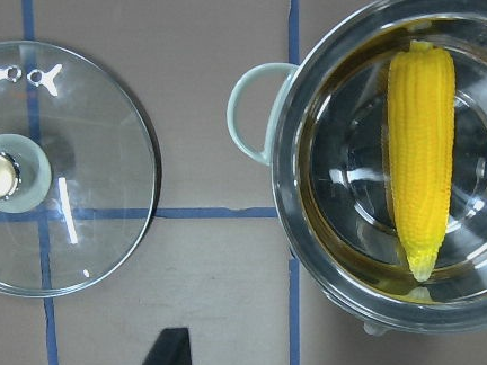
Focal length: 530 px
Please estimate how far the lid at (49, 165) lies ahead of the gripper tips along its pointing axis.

0.310m

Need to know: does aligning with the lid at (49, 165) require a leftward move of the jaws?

yes

